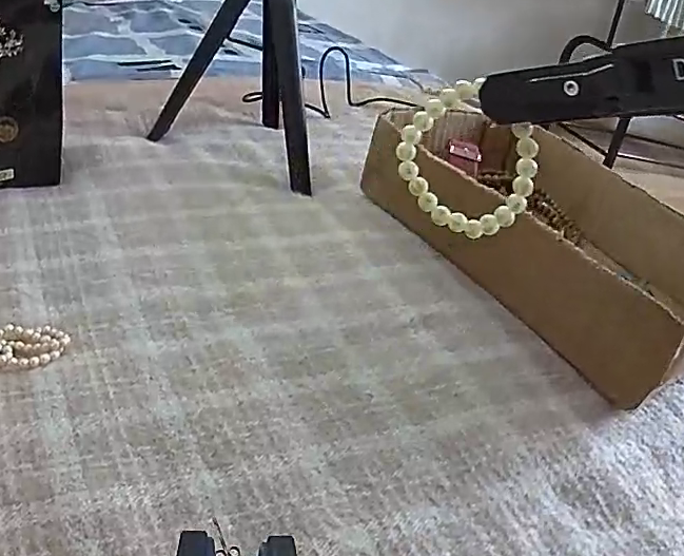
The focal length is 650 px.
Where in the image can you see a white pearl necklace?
[2, 350]

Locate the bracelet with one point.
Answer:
(462,167)

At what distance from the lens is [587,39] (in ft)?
6.355

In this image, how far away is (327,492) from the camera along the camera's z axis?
0.771 ft

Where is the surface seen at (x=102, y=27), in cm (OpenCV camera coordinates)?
(-34.5, -39.6, 90.0)

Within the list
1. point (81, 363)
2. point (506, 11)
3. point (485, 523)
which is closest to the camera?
point (485, 523)

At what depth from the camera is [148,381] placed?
0.264 metres

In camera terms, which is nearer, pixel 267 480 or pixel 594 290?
pixel 267 480

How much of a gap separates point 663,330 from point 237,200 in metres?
0.272

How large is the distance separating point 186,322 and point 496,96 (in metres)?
0.176

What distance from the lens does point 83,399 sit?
0.808ft

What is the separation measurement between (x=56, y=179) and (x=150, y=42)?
1.747 feet

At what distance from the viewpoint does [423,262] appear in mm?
406

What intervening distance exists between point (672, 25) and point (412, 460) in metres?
2.248

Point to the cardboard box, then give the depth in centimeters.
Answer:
(599, 272), 31.8 centimeters

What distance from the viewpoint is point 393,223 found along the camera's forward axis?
1.463ft

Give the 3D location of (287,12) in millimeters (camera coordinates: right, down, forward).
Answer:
(-33, -194, 444)

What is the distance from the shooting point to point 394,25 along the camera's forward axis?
1.974 m

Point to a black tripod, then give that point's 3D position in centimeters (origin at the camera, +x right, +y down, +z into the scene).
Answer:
(282, 40), at (-3.7, -17.3, 45.0)

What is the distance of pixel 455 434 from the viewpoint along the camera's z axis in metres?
0.280

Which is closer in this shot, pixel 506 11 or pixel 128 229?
pixel 128 229
